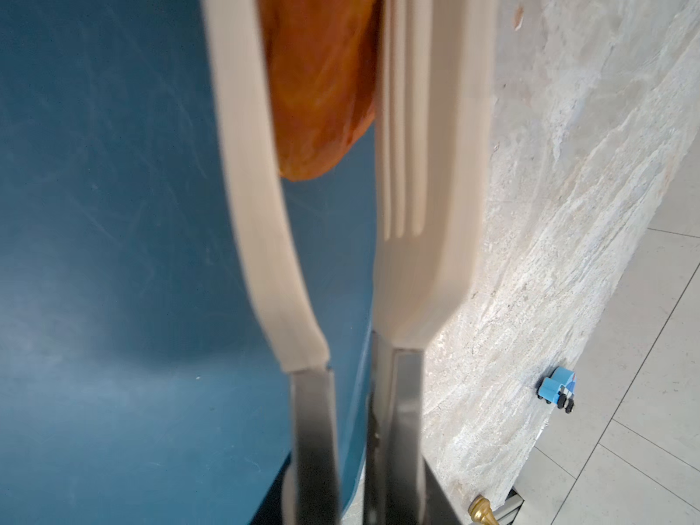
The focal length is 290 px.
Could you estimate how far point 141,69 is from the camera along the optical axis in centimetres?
7.8

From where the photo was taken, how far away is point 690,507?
0.323 metres

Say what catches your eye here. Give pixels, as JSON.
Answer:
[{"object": "orange-brown loaf", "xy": [320, 90]}]

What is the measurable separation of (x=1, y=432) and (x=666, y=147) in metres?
0.484

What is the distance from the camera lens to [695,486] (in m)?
0.323

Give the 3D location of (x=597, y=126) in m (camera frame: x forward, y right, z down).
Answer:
(0.218, 0.176, -0.090)

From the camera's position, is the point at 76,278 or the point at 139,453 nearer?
the point at 76,278

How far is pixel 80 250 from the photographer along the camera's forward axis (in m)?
0.081

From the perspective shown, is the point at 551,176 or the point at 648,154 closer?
the point at 551,176

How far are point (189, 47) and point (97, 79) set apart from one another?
0.023m

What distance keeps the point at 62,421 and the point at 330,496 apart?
9.4 cm

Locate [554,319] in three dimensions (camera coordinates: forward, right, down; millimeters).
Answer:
(289, 202, 54)

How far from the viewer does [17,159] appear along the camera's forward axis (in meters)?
0.070

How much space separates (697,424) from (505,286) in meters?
0.344

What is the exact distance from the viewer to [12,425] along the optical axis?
83 mm

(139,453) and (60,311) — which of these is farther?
(139,453)

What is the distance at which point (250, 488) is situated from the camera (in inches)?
5.48

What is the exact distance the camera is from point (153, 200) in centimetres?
8.6
